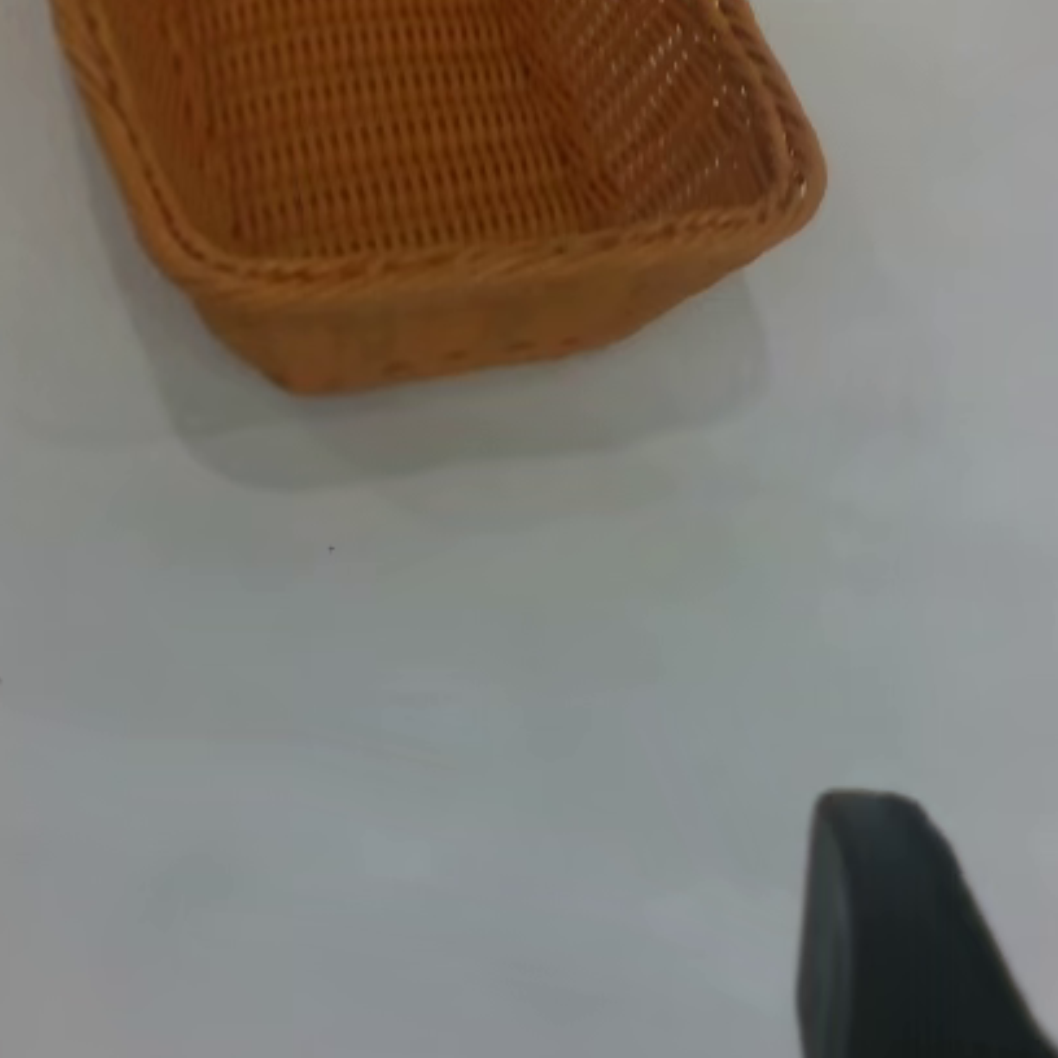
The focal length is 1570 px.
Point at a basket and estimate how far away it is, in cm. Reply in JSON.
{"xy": [434, 125], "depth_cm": 54.9}
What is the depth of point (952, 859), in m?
0.444
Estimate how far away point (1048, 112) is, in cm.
59.3
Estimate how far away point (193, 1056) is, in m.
0.397
